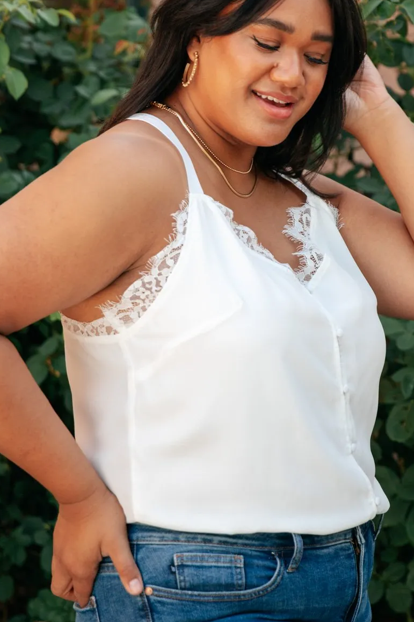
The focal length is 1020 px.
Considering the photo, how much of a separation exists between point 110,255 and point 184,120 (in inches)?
14.3

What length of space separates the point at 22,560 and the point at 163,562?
139 cm

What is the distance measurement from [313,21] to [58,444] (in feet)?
2.44

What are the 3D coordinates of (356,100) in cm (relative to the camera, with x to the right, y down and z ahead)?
(28, -39, 191)

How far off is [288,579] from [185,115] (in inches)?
29.2

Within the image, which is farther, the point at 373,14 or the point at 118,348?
the point at 373,14

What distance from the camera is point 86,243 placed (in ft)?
4.40

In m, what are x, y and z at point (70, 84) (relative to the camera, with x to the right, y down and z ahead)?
(-0.38, -0.63, 2.86)

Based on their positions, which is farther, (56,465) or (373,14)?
(373,14)

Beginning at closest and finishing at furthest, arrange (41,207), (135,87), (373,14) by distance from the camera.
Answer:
(41,207)
(135,87)
(373,14)

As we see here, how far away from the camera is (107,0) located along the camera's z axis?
3.20 m

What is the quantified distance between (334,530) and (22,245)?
61cm

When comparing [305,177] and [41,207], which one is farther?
[305,177]

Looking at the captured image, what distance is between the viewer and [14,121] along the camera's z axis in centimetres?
287

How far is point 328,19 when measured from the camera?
161 cm

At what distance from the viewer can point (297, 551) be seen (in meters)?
1.43

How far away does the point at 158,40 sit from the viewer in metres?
1.68

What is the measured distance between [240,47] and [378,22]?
131 cm

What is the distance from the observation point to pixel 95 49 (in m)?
2.99

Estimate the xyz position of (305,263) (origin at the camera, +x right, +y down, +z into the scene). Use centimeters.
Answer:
(16, -7, 162)

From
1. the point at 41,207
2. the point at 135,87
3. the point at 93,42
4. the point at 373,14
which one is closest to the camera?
the point at 41,207

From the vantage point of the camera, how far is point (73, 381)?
61.5 inches

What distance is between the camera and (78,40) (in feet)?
10.1
